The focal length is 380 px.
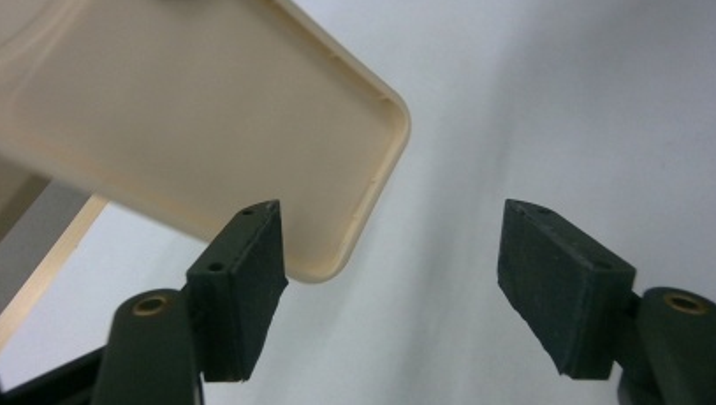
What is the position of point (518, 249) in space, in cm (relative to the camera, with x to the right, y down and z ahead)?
(3.8, 1.1, 9.1)

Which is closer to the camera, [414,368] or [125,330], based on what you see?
[125,330]

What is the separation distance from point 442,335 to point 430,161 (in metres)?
0.110

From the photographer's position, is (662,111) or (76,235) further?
(76,235)

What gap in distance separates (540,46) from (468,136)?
8.7 centimetres

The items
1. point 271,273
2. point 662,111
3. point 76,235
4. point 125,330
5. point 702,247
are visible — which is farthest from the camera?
point 76,235

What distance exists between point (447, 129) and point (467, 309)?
122 mm

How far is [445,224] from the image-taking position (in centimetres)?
21.4

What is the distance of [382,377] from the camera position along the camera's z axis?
0.182m

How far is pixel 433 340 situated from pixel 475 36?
233 millimetres

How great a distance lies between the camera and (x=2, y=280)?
1465 millimetres

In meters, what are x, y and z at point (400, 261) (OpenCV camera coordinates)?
(0.024, 0.033, 0.214)

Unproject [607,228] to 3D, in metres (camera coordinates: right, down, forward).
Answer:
(0.118, 0.012, 0.177)

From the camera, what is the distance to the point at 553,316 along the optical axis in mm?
77

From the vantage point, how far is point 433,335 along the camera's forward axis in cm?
18.3

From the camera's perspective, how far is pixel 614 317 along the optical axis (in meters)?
0.067

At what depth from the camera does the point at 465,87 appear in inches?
10.57

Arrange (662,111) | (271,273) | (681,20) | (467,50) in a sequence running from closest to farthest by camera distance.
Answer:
(271,273), (662,111), (681,20), (467,50)

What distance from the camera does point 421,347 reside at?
7.19 inches

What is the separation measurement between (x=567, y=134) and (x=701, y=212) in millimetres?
73

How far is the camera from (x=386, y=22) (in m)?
0.359

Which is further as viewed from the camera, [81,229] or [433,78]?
[81,229]

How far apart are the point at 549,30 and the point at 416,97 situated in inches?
4.05
